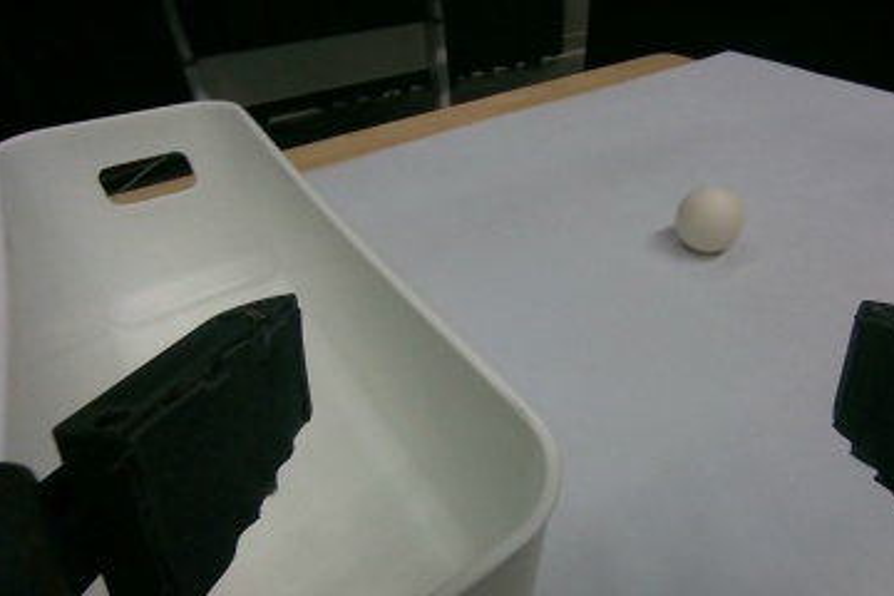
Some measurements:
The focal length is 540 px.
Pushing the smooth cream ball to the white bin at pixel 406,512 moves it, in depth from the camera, closer
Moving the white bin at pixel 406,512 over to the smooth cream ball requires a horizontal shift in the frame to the right.
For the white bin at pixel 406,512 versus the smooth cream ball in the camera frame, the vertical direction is down.
